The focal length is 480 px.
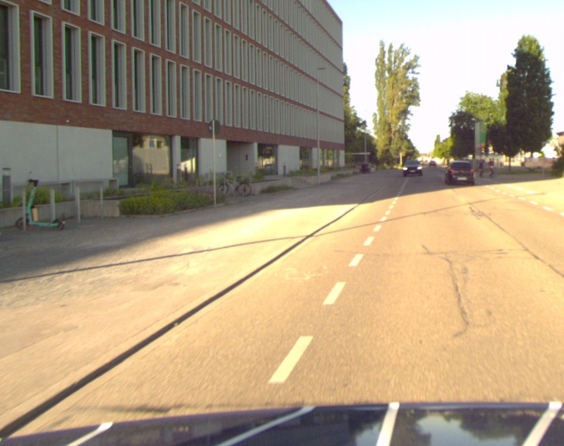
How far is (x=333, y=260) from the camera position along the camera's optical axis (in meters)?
8.89

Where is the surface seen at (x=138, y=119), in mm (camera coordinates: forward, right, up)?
(23928, -6272, 4870)

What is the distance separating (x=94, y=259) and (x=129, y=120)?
14.7 metres

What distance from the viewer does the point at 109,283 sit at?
8158mm

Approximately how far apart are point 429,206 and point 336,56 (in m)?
46.0

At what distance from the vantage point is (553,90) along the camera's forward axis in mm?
43755

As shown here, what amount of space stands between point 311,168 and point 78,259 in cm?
3641

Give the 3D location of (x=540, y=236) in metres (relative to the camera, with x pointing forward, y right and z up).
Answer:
(10.49, 6.19, -0.39)

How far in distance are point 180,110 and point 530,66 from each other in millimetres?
35705

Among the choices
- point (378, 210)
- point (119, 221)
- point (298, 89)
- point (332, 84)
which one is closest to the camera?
point (119, 221)

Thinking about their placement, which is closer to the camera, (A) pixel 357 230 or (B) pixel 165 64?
(A) pixel 357 230

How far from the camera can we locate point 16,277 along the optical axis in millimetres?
8767

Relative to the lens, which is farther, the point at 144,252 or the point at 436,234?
the point at 436,234

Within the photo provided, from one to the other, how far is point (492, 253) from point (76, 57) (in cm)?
1786

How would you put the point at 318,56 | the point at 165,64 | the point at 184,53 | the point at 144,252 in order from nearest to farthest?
the point at 144,252 → the point at 165,64 → the point at 184,53 → the point at 318,56

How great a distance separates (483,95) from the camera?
224 ft

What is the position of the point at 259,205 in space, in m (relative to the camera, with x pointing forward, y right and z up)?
(20.58, -0.67, 0.77)

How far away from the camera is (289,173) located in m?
37.2

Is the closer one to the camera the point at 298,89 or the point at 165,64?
the point at 165,64

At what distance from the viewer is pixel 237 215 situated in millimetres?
16723

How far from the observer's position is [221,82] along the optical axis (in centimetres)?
3144

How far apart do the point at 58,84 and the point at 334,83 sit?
44.7 meters

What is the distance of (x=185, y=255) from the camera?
9.88 meters
